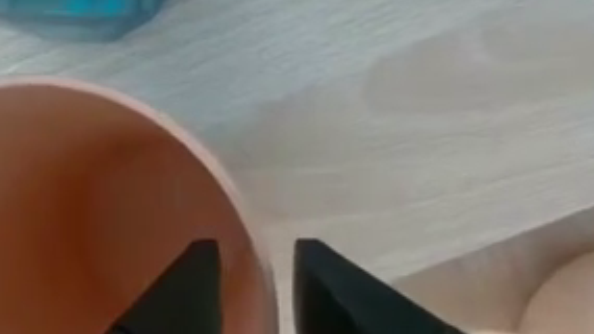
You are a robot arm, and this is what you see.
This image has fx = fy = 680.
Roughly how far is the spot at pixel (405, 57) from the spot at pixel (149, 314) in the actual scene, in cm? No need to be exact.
17 centimetres

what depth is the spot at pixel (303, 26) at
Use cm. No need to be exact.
23 centimetres

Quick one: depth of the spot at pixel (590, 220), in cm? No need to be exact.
28 centimetres

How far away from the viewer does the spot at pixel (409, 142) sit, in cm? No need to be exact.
23 centimetres

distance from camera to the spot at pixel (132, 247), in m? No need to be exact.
0.20 metres

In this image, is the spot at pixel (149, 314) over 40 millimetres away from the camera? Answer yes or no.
yes

